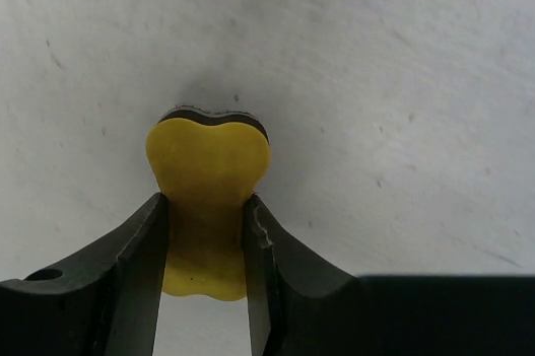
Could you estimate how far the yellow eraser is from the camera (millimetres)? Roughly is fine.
130 mm
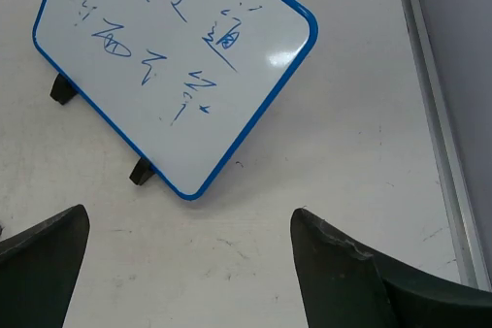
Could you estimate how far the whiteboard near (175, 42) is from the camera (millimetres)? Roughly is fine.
364 mm
